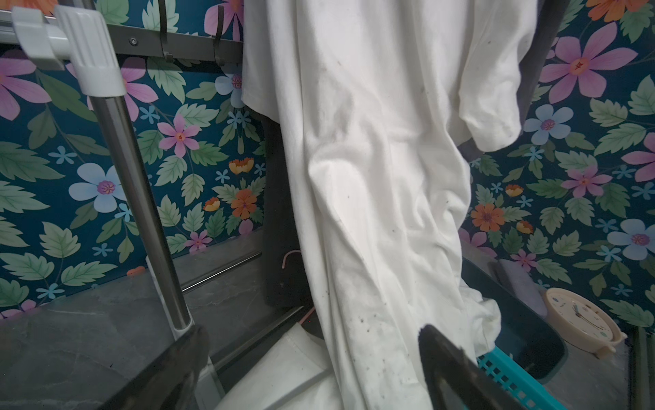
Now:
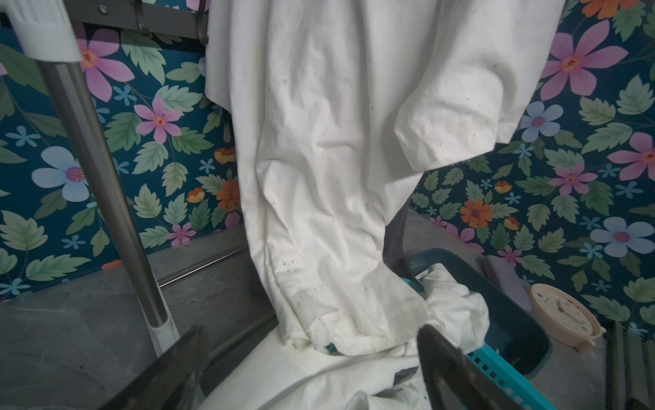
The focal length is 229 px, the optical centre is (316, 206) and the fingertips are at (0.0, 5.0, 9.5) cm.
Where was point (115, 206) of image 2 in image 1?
[148, 215]
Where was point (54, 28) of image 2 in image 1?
[106, 70]
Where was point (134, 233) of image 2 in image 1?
[162, 239]
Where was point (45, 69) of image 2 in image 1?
[97, 103]
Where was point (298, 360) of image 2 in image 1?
[312, 360]
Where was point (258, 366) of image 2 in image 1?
[274, 365]
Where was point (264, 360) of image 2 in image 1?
[279, 360]
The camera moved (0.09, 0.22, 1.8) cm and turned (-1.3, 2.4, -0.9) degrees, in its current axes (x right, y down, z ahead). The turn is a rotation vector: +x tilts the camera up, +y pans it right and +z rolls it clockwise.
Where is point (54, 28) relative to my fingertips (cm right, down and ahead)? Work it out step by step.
Match in image 1: (106, 70)
Lens distortion: small
With the camera's turn undone = (106, 70) rotated by (1.3, -2.4, 0.9) degrees = (87, 54)
Shift in x = 87 - 54 = 33 px
Pixels from centre = 87 - 316 = -229 px
Depth = (focal length * move right - pixels from centre * move ahead) / shift = (229 * 0.09 - (-229) * 1.8) / 33 = (20.61 - (-412.2)) / 33 = 432.81 / 33 = 13.1 cm
Right of the camera ≈ -15.1 cm
Down from the camera ≈ -9.6 cm
From the fingertips = (right, down, depth) - fingertips = (-15.1, -9.6, 13.1) - (0.0, 5.0, 9.5) = (-15.1, -14.6, 3.6) cm
Is that point where the fingertips would close? no
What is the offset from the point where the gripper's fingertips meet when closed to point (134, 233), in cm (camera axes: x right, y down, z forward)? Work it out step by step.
Match in image 1: (162, 239)
Lens distortion: small
With the camera's turn undone = (162, 239) rotated by (1.3, -2.4, 0.9) degrees = (148, 232)
Shift in x = 148 - 134 = 14 px
Pixels from centre = 148 - 316 = -168 px
Depth = (focal length * move right - pixels from centre * move ahead) / shift = (229 * 0.09 - (-168) * 1.8) / 14 = (20.61 - (-302.4)) / 14 = 323.01 / 14 = 23.1 cm
Right of the camera ≈ -18.4 cm
Down from the camera ≈ 2.5 cm
From the fingertips = (right, down, depth) - fingertips = (-18.4, 2.5, 23.1) - (0.0, 5.0, 9.5) = (-18.4, -2.5, 13.6) cm
Is that point where the fingertips would close? no
